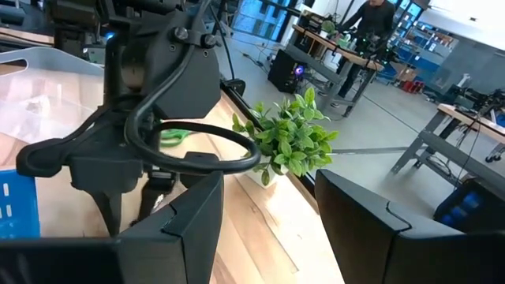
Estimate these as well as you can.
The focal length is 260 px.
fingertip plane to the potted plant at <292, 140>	253 millimeters
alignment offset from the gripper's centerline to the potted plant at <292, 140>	48 millimeters to the right and 77 millimeters down
